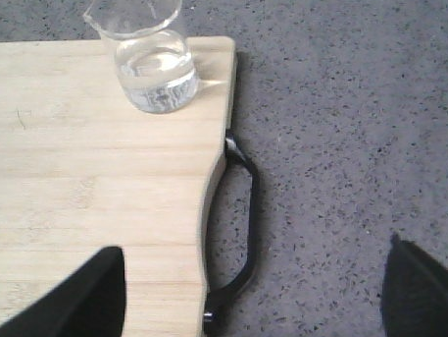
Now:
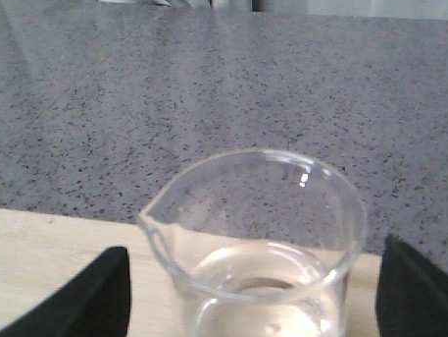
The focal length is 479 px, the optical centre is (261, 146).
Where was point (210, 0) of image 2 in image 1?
out of view
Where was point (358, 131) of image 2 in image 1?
out of view
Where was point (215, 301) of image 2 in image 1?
[124, 49]
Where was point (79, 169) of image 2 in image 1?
[43, 18]
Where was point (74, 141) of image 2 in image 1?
[33, 0]
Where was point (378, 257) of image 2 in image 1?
[223, 38]
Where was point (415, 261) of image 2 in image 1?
on the gripper
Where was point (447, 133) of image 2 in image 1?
out of view
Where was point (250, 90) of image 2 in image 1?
out of view
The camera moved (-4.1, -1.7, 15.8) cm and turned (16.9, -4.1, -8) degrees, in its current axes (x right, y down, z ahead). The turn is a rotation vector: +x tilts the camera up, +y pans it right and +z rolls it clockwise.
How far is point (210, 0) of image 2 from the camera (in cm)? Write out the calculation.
In image 1: out of view, so can't triangulate
Depth ≈ 47.8 cm
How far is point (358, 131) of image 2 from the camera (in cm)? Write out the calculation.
In image 1: out of view, so can't triangulate
Depth ≈ 28.1 cm
